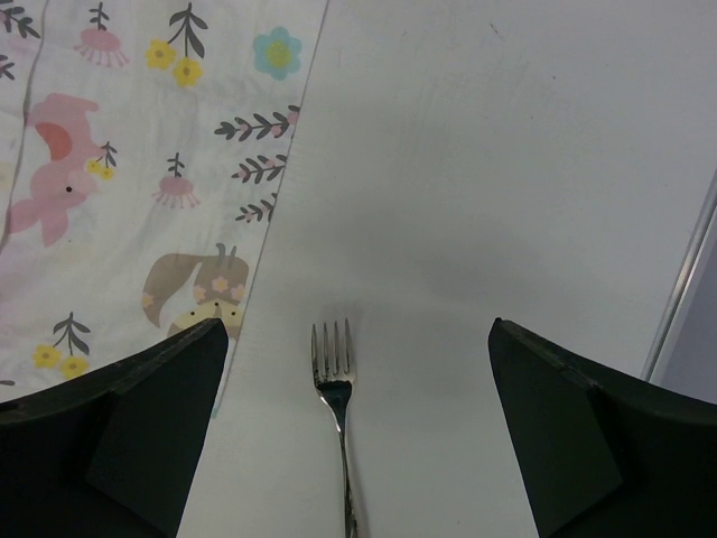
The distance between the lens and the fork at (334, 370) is 27 cm.
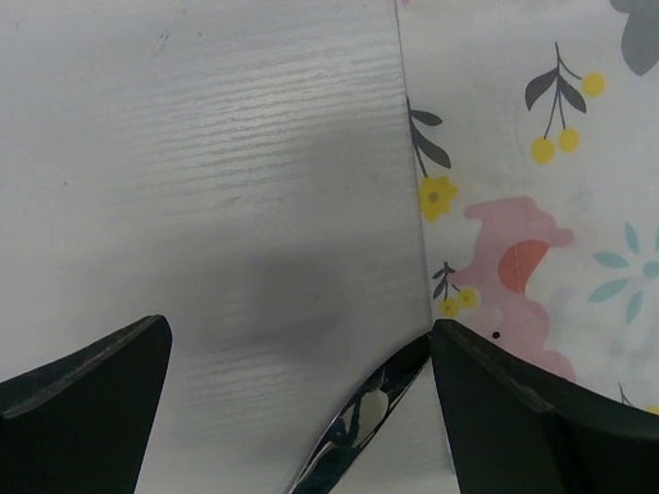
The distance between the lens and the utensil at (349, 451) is 18 cm.
